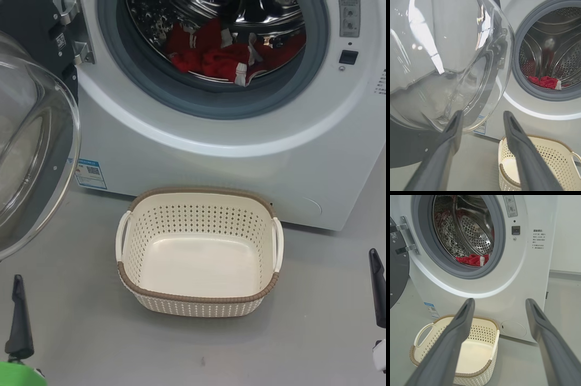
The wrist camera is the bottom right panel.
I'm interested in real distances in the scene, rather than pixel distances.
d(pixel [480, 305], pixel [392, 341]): 53 centimetres.
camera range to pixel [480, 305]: 53 centimetres.
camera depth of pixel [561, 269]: 90 centimetres.
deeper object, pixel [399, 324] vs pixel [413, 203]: Pixel [399, 324].
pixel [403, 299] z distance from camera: 104 centimetres.
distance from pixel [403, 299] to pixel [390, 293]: 63 centimetres.
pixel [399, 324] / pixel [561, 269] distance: 112 centimetres.
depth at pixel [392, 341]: 67 centimetres.
